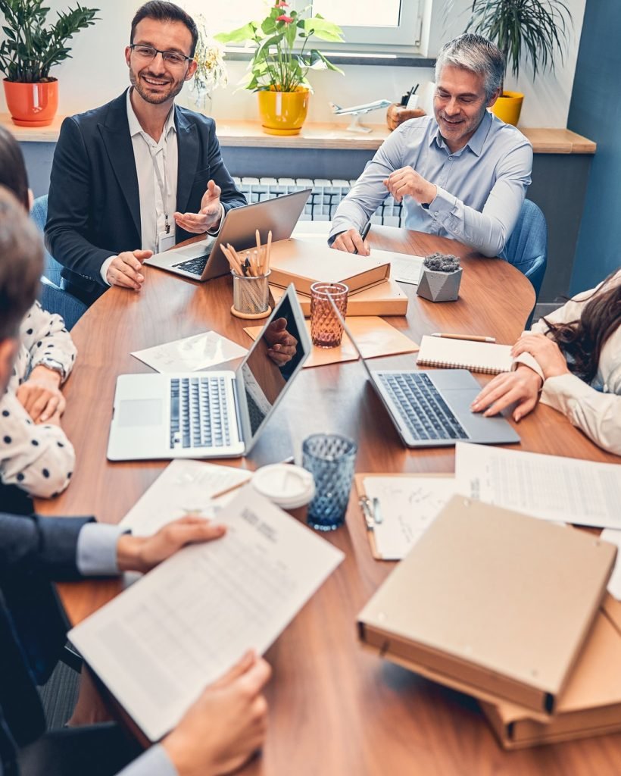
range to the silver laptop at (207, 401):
1.74 m
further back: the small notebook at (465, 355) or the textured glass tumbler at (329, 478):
the small notebook
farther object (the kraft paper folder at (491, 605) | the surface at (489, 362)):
the surface at (489, 362)
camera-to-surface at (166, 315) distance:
2.10 m
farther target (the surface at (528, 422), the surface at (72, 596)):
the surface at (528, 422)
